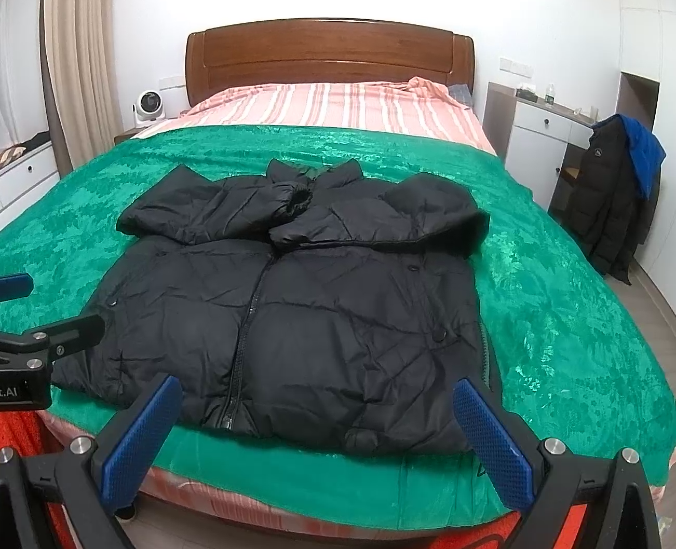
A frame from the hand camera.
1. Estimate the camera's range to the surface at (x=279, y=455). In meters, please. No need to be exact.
0.25 m
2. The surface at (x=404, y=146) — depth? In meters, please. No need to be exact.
1.03 m
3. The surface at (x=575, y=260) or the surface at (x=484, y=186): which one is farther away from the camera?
the surface at (x=484, y=186)
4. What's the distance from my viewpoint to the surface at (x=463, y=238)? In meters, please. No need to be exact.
0.45 m
